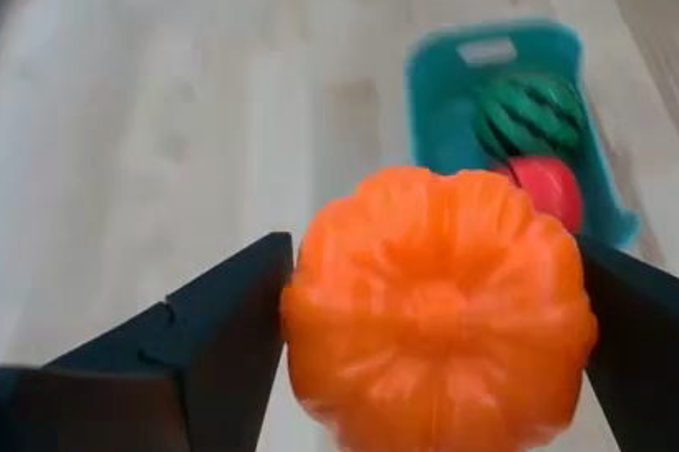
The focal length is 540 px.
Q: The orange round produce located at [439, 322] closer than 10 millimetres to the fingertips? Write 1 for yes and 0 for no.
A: 0
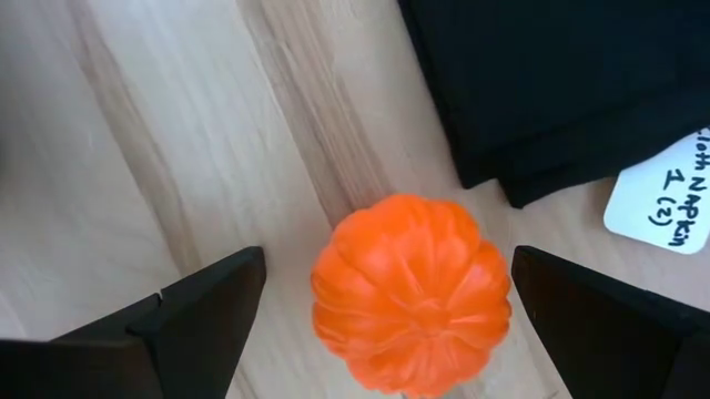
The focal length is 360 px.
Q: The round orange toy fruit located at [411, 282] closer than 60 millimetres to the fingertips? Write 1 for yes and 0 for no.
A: 1
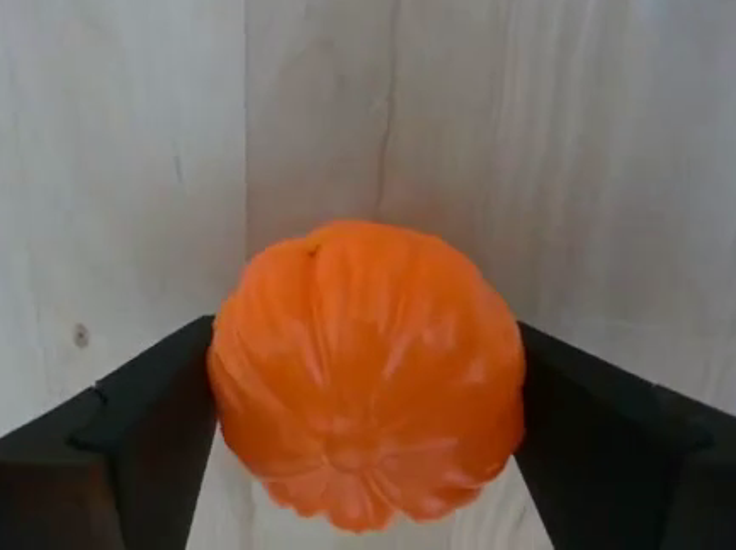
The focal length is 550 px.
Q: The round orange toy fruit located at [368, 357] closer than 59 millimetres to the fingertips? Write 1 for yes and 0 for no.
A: 1
